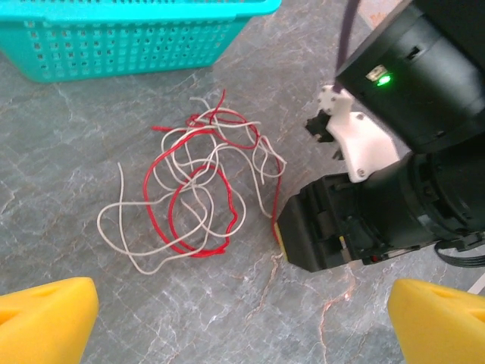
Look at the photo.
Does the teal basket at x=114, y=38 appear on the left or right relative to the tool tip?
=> left
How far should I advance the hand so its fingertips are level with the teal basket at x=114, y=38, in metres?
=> 0.198
